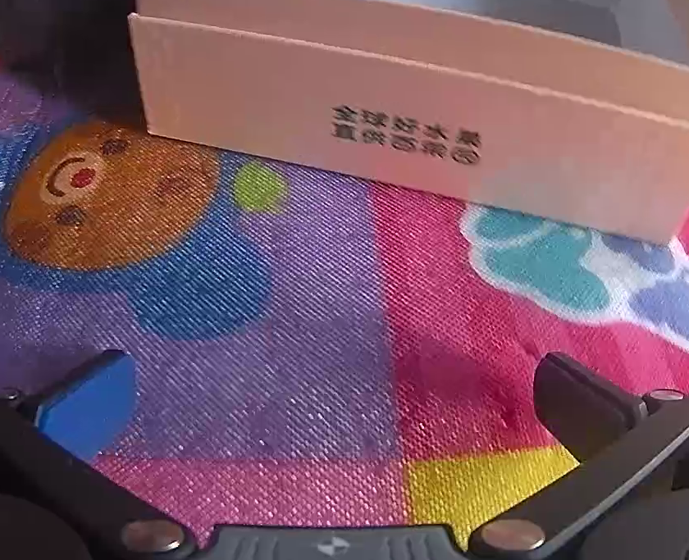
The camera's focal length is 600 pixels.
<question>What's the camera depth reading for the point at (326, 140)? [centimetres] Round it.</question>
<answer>20 cm</answer>
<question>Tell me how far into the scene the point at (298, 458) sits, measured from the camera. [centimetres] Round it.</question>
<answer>15 cm</answer>
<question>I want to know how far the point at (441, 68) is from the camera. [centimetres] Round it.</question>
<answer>17 cm</answer>
